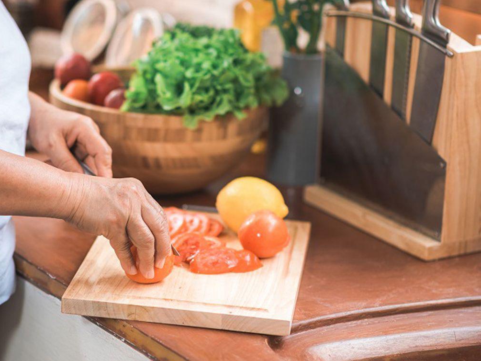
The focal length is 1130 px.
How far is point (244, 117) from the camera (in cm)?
147.9
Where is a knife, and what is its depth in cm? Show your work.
Pixel: (92, 174)
Edge pixels: (69, 151), (180, 255)
Apparent size = sqrt((180 - 69)**2 + (255 - 151)**2) = 152 px
Real size ~ 18.8 cm
Depth = focal length * real size / apparent size = 1130 * 18.8 / 152 = 139.8 cm
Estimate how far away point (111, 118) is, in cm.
148.2
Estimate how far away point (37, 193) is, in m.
1.144
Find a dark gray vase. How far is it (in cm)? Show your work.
Pixel: (296, 123)
Edge pixels: (289, 184), (305, 55)
Apparent size = sqrt((305 - 289)**2 + (184 - 55)**2) = 130 px
Real size ~ 18.4 cm
Depth = focal length * real size / apparent size = 1130 * 18.4 / 130 = 159.9 cm
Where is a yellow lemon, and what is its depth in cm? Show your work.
Pixel: (248, 200)
Edge pixels: (216, 205), (282, 195)
Apparent size = sqrt((282 - 216)**2 + (205 - 195)**2) = 67 px
Real size ~ 8.2 cm
Depth = focal length * real size / apparent size = 1130 * 8.2 / 67 = 138.3 cm
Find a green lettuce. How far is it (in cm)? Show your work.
Pixel: (203, 77)
Edge pixels: (131, 78), (279, 77)
Apparent size = sqrt((279 - 131)**2 + (78 - 77)**2) = 148 px
Real size ~ 19.5 cm
Depth = focal length * real size / apparent size = 1130 * 19.5 / 148 = 148.9 cm
